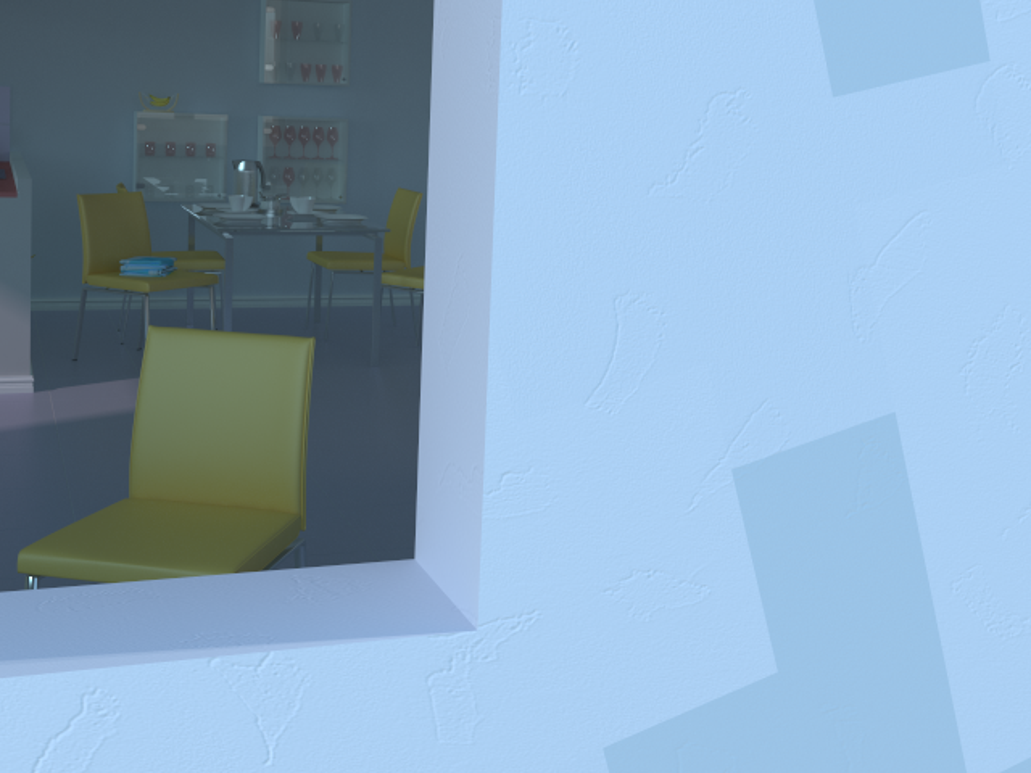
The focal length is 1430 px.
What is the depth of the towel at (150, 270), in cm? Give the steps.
Edge pixels: (120, 270), (173, 271)
Real span ≈ 22.2 cm
Span in the image = √((173 - 120)² + (271 - 270)²) = 53 px
Distance = focal length · real span / span in the image = 1430 · 22.2 / 53 = 599.0 cm
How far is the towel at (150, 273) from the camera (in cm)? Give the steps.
Edge pixels: (121, 270), (173, 271)
Real span ≈ 21.6 cm
Span in the image = √((173 - 121)² + (271 - 270)²) = 52 px
Distance = focal length · real span / span in the image = 1430 · 21.6 / 52 = 594.0 cm
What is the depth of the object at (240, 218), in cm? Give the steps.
Edge pixels: (211, 215), (270, 218)
Real span ≈ 25.7 cm
Span in the image = √((270 - 211)² + (218 - 215)²) = 59 px
Distance = focal length · real span / span in the image = 1430 · 25.7 / 59 = 622.9 cm
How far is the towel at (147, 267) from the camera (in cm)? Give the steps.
Edge pixels: (121, 268), (173, 268)
Real span ≈ 21.8 cm
Span in the image = 173 - 121 = 52 px
Distance = focal length · real span / span in the image = 1430 · 21.8 / 52 = 599.5 cm
